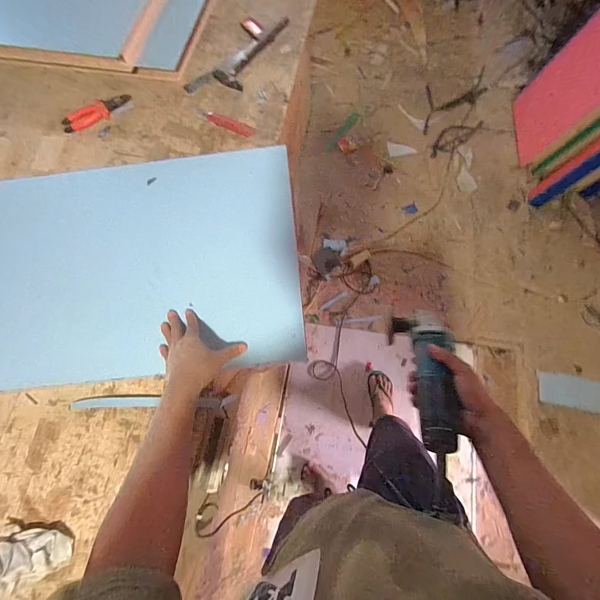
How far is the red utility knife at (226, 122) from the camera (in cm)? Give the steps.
Edges: (203, 112), (254, 134)
Actual size across the line of sight ≈ 14.4 cm
Apparent size = √((254 - 203)² + (134 - 112)²) = 56 px
Focal length ≈ 310 px
Depth = focal length × actual size / apparent size = 310 × 14.4 / 56 = 79.7 cm
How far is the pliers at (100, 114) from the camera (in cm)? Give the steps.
Edges: (63, 127), (132, 97)
Actual size across the line of sight ≈ 20.6 cm
Apparent size = √((132 - 63)² + (127 - 97)²) = 75 px
Depth = focal length × actual size / apparent size = 310 × 20.6 / 75 = 85.1 cm
